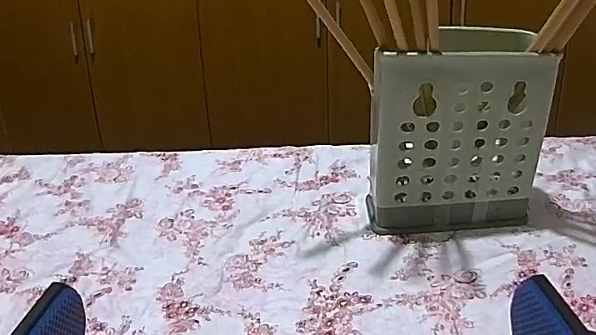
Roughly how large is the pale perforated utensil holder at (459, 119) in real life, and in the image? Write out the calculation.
Real size ≈ 15.5 cm
Opposite edges: (459, 228), (468, 27)
Apparent size = sqrt((468 - 459)^2 + (228 - 27)^2) = 201 px
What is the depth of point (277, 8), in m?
1.477
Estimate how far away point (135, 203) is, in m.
0.430
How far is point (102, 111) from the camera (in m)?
1.606
